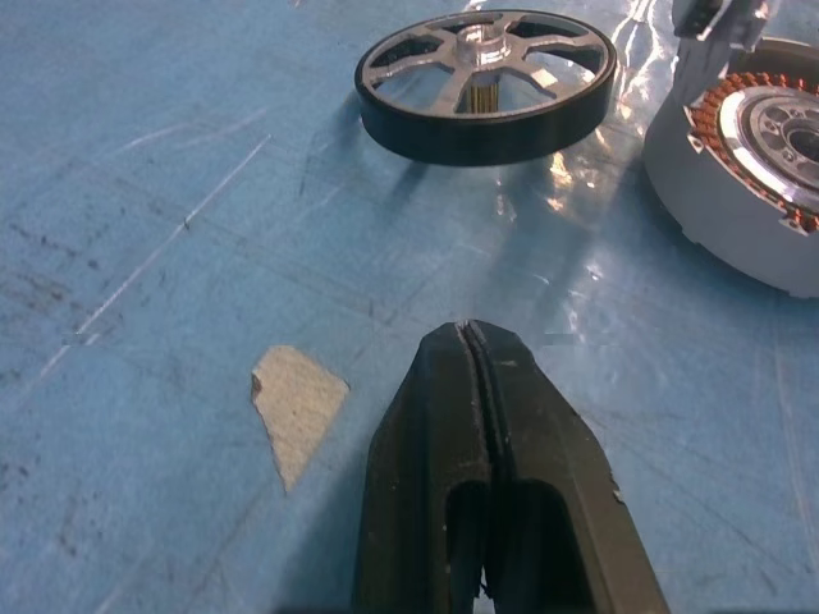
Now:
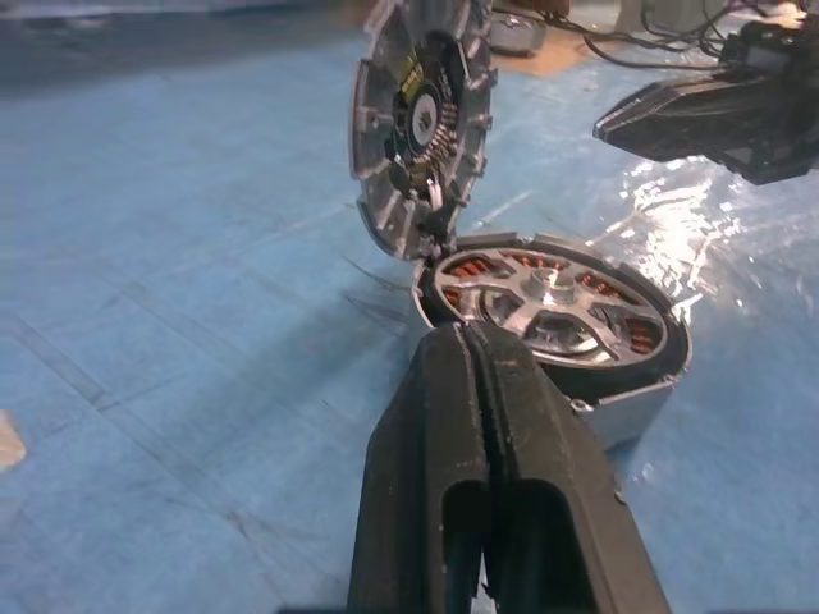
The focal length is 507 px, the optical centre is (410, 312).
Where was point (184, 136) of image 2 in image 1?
out of view
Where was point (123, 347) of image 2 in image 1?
[351, 242]
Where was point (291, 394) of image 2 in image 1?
[554, 267]
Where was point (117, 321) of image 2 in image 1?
[323, 212]
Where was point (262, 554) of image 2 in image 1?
[620, 438]
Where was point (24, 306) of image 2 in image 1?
[203, 209]
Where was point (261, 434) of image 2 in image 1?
[551, 317]
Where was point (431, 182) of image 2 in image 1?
out of view
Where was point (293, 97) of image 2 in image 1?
out of view
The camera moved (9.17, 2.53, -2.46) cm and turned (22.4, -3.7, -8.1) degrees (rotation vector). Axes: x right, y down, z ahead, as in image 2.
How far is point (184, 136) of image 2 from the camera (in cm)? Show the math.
Same point in image 1: out of view, so can't triangulate
Estimated depth: about 32.2 cm
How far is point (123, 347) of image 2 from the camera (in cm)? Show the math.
Same point in image 1: (351, 242)
Lens distortion: small
Without the rotation = (351, 242) rotated by (-22.4, 3.7, 8.1) degrees = (380, 437)
Shift in x = 380 - 123 = 257 px
Pixels from centre = 380 - 410 = -30 px
Depth = (focal length * move right - pixels from centre * move ahead) / shift = (507 * 9.17 - (-30) * (-2.46)) / 257 = (4649.19 - 73.8) / 257 = 4575.39 / 257 = 17.8 cm
